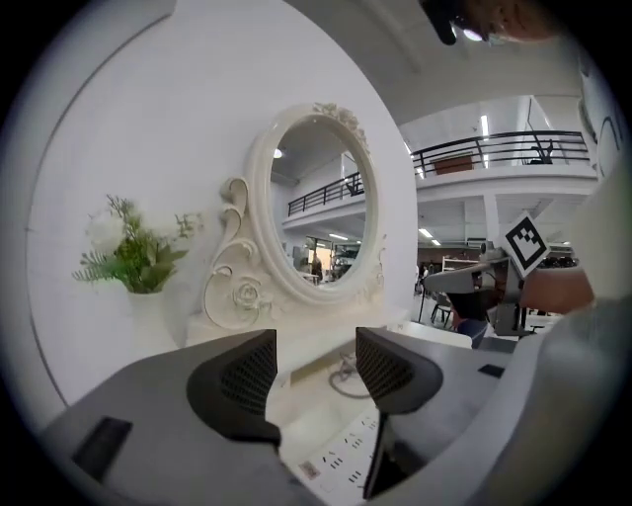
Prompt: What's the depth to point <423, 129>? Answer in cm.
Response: approximately 314 cm

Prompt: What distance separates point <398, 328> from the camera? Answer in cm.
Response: approximately 52 cm

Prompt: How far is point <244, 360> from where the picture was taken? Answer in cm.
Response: approximately 7 cm

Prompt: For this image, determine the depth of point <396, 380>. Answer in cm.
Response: approximately 6 cm

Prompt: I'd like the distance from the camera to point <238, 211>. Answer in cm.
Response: approximately 27 cm

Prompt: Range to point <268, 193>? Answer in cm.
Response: approximately 30 cm

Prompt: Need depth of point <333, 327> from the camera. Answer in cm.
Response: approximately 40 cm

